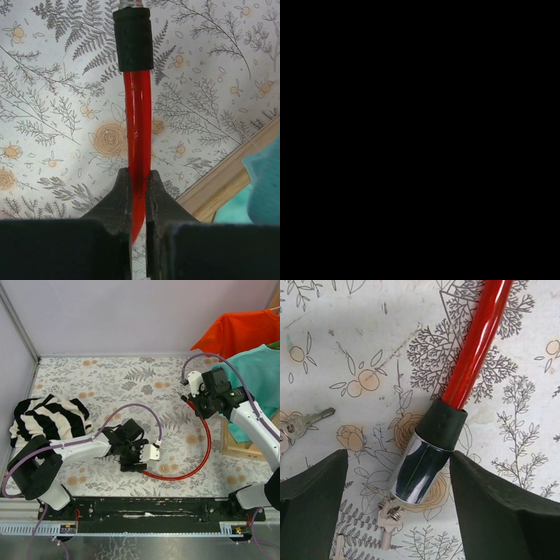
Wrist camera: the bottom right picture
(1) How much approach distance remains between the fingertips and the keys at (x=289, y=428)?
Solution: approximately 1.4 cm
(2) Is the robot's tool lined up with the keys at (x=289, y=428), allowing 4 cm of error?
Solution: no
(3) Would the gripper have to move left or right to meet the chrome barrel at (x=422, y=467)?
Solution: right
